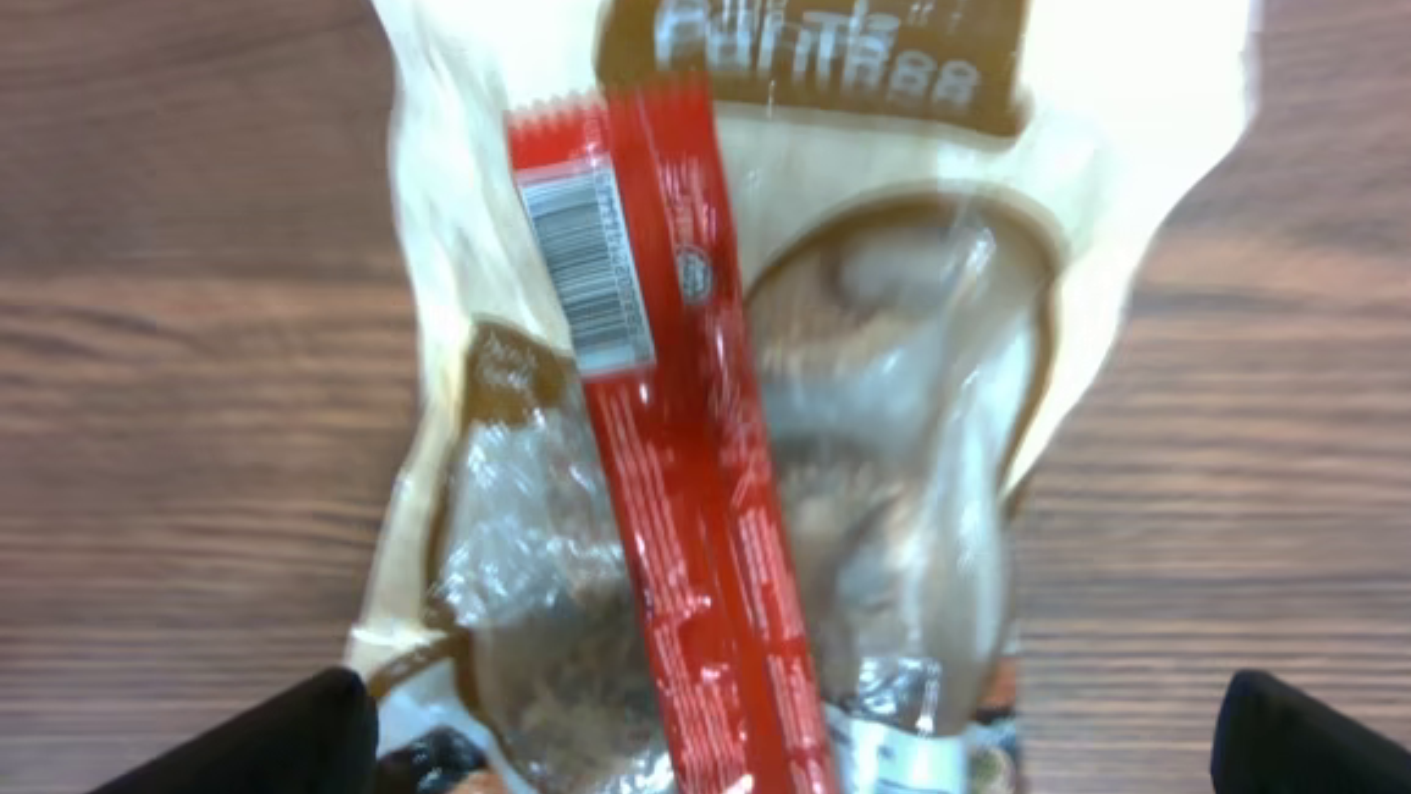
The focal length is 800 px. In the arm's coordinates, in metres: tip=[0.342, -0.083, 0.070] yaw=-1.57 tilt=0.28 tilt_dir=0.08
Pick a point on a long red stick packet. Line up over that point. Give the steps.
Long red stick packet: pixel (616, 160)
Spot straight below the gripper: (783, 591)
Gap right in the picture ≈ -0.027 m
Gap up in the picture ≈ 0.071 m
Picture right, in the arm's axes = (cos(yaw), sin(yaw)) = (cos(-1.57), sin(-1.57)) = (0.001, -1.000)
Picture up, in the arm's axes = (-sin(yaw), cos(yaw)) = (1.000, 0.001)
Move = gap right × picture right + gap up × picture up = -0.027 × (0.001, -1.000) + 0.071 × (1.000, 0.001) = (0.071, 0.027) m
Target = tip + move = (0.342, -0.083) + (0.071, 0.027) = (0.413, -0.056) m
Length of the move = √(0.071² + 0.027²) = 0.076 m
Lined up before moving (within 0.02 m)? 0.076 ≥ 0.02, so no
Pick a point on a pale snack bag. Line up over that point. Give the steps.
Pale snack bag: pixel (967, 135)
Spot straight below the gripper: (783, 591)
Gap right in the picture ≈ 0.029 m
Gap up in the picture ≈ 0.076 m
Picture right, in the arm's axes = (cos(yaw), sin(yaw)) = (cos(-1.57), sin(-1.57)) = (0.001, -1.000)
Picture up, in the arm's axes = (-sin(yaw), cos(yaw)) = (1.000, 0.001)
Move = gap right × picture right + gap up × picture up = 0.029 × (0.001, -1.000) + 0.076 × (1.000, 0.001) = (0.076, -0.029) m
Target = tip + move = (0.342, -0.083) + (0.076, -0.029) = (0.418, -0.112) m
Length of the move = √(0.076² + (-0.029)²) = 0.081 m
Lined up before moving (within 0.02 m)? 0.081 ≥ 0.02, so no
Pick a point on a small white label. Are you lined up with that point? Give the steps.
Small white label: pixel (904, 770)
Spot straight below the gripper: (783, 591)
Gap right in the picture ≈ 0.023 m
Gap up in the picture ≈ -0.038 m
Picture right, in the arm's axes = (cos(yaw), sin(yaw)) = (cos(-1.57), sin(-1.57)) = (0.001, -1.000)
Picture up, in the arm's axes = (-sin(yaw), cos(yaw)) = (1.000, 0.001)
Move = gap right × picture right + gap up × picture up = 0.023 × (0.001, -1.000) + (-0.038) × (1.000, 0.001) = (-0.038, -0.023) m
Target = tip + move = (0.342, -0.083) + (-0.038, -0.023) = (0.304, -0.106) m
Length of the move = √((-0.038)² + (-0.023)²) = 0.044 m
Lined up (within 0.02 m)? 0.044 ≥ 0.02, so no
